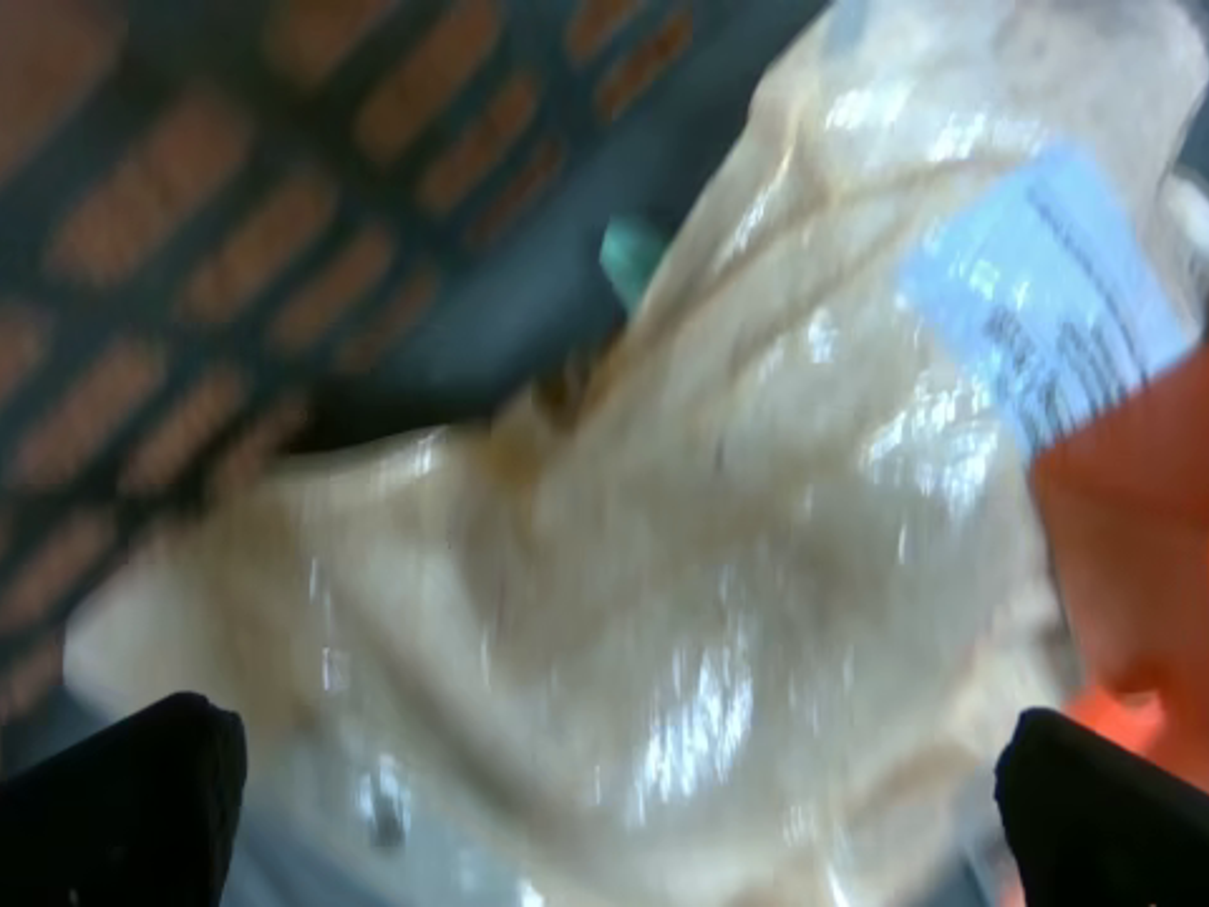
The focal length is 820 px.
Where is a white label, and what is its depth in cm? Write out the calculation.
Position in the image: (1033, 290)
Opposite edges: (979, 200), (1121, 400)
Apparent size = sqrt((1121 - 979)^2 + (400 - 200)^2) = 245 px
Physical size: about 3.7 cm
Depth = focal length * physical size / apparent size = 820 * 3.7 / 245 = 12.4 cm
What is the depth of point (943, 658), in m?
0.134
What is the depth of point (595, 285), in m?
0.177
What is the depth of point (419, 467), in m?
0.146
